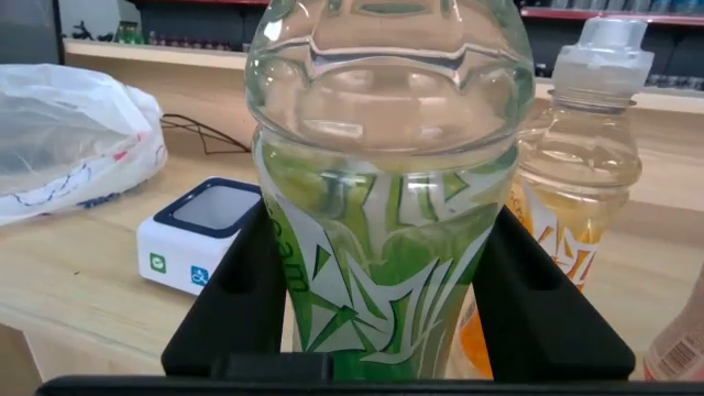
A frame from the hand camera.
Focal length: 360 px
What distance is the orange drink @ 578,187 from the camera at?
6.8 inches
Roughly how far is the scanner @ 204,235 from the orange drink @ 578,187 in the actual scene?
10.9 inches
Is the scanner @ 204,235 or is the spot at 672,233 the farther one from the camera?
the spot at 672,233
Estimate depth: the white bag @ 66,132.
23.4 inches
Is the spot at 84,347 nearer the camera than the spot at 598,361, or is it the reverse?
the spot at 598,361
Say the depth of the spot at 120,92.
22.5 inches
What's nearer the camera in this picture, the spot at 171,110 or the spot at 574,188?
the spot at 574,188
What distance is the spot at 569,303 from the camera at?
3.0 inches
